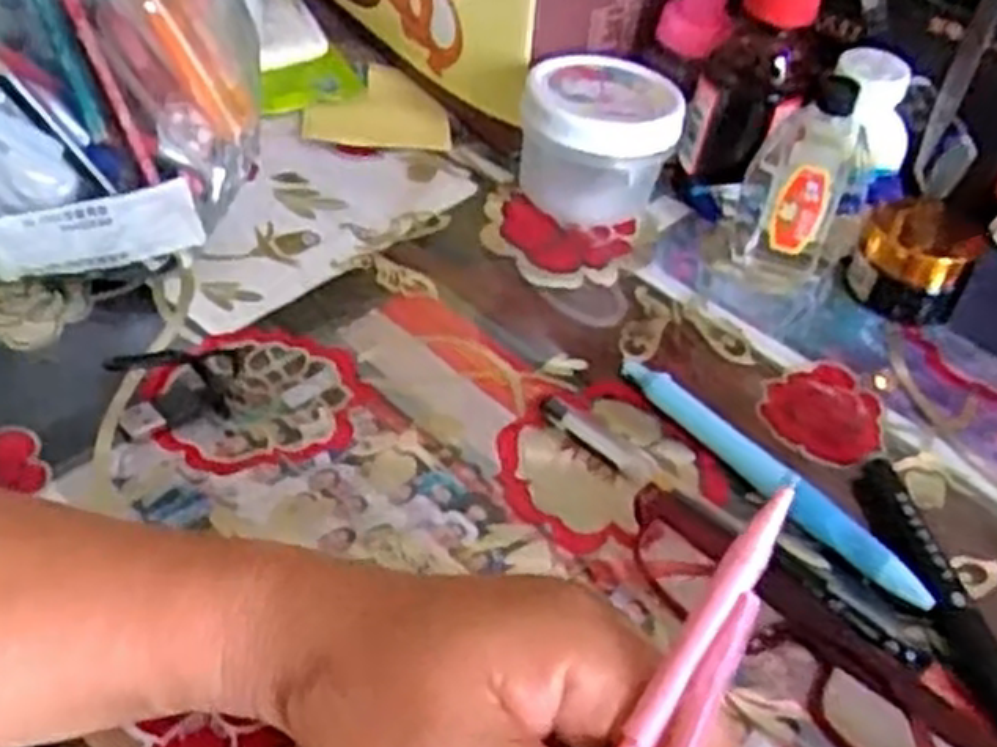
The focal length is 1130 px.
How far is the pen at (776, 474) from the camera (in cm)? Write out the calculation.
Edges: (631, 361), (931, 609)
Physical span across the line of sight ≈ 13.3 cm
Span in pixels = √((931 − 631)² + (609 − 361)²) = 389 px
Distance from the camera = focal length × physical span ÷ span in pixels = 1130 × 13.3 ÷ 389 = 38.6 cm
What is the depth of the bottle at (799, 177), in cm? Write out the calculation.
Edges: (845, 76), (757, 278)
Physical span across the line of sight ≈ 8.8 cm
Span in pixels = √((845 − 757)² + (278 − 76)²) = 220 px
Distance from the camera = focal length × physical span ÷ span in pixels = 1130 × 8.8 ÷ 220 = 45.2 cm
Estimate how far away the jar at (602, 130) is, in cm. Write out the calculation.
Edges: (597, 54), (597, 227)
Physical span across the line of sight ≈ 7.5 cm
Span in pixels = 227 − 54 = 173 px
Distance from the camera = focal length × physical span ÷ span in pixels = 1130 × 7.5 ÷ 173 = 49.0 cm
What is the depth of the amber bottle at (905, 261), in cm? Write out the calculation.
Edges: (943, 201), (881, 315)
Physical span across the line of sight ≈ 5.3 cm
Span in pixels = √((943 − 881)² + (315 − 201)²) = 130 px
Distance from the camera = focal length × physical span ÷ span in pixels = 1130 × 5.3 ÷ 130 = 46.1 cm
